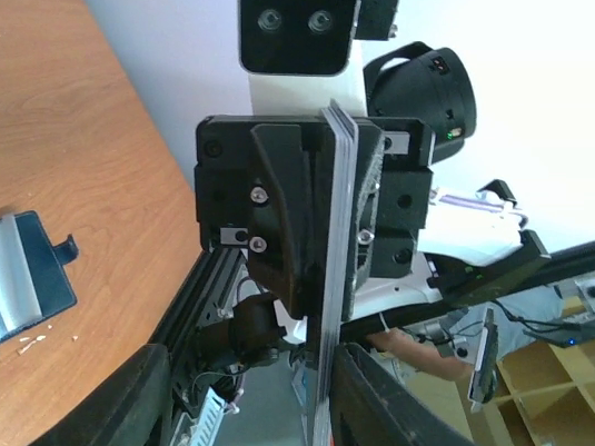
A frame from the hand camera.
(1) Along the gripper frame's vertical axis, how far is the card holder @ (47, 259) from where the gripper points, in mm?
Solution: 149 mm down
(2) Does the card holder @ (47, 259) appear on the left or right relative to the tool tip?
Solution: left
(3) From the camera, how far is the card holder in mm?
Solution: approx. 424 mm
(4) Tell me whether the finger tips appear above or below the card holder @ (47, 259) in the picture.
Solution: below
